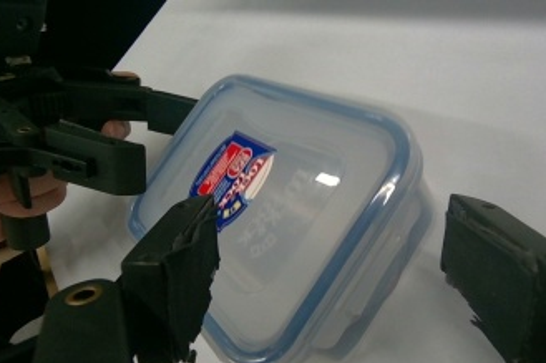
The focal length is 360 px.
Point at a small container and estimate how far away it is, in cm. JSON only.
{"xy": [306, 161], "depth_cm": 12.2}
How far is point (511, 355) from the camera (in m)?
0.067
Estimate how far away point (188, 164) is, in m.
0.162
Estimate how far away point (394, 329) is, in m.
0.135
